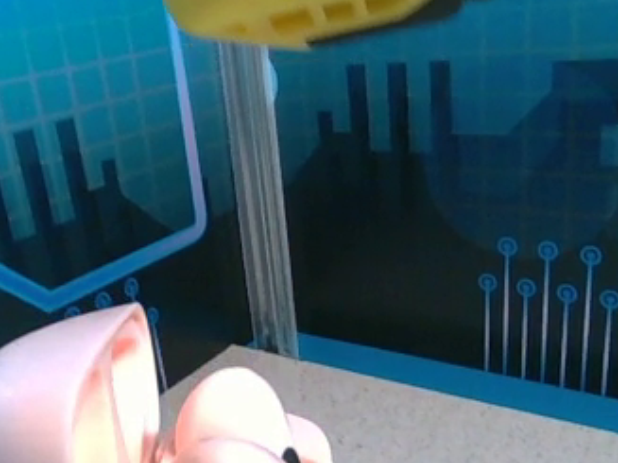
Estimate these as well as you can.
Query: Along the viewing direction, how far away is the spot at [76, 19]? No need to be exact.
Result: It's roughly 62 centimetres from the lens.
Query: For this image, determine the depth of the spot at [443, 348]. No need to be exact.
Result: Depth: 78 centimetres.
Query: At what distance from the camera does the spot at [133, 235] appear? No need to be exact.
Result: 70 centimetres, roughly.
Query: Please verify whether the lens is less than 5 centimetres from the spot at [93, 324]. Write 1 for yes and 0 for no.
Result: 0
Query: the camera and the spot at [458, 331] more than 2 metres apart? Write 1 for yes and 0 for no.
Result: 0
